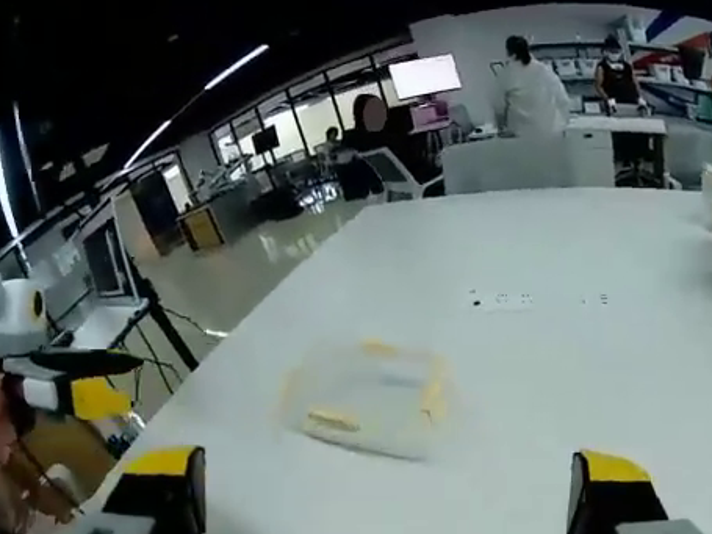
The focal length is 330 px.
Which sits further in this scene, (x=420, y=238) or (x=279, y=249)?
(x=279, y=249)

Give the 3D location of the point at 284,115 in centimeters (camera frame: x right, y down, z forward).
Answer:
(-140.0, -288.8, 568.5)

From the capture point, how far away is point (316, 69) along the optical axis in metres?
5.13

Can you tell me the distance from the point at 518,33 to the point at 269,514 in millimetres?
5267

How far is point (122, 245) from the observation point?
563mm

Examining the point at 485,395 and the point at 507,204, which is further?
the point at 507,204

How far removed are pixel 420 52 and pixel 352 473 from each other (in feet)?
17.43

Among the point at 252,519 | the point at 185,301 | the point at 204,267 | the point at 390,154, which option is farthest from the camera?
the point at 204,267

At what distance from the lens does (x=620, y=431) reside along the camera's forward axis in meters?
0.22

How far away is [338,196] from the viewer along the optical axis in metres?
5.04

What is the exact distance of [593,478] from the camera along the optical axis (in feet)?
0.20

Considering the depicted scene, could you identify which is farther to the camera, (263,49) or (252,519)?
(263,49)

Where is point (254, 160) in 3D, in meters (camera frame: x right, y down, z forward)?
(-1.773, -1.854, 5.314)

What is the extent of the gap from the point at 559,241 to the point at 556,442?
46.3cm

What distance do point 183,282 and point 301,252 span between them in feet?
6.06

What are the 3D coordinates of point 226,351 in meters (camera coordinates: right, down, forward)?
(-0.267, 0.166, 0.618)

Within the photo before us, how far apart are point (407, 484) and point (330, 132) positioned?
5.76 metres

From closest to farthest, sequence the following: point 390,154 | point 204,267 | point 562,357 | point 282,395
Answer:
1. point 562,357
2. point 282,395
3. point 390,154
4. point 204,267

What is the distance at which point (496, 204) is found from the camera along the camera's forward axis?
0.88 m

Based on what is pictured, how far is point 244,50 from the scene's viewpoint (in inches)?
142.93

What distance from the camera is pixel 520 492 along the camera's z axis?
22.2 cm

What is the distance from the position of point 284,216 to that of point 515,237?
15.635 ft

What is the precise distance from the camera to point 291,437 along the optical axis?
37.6cm
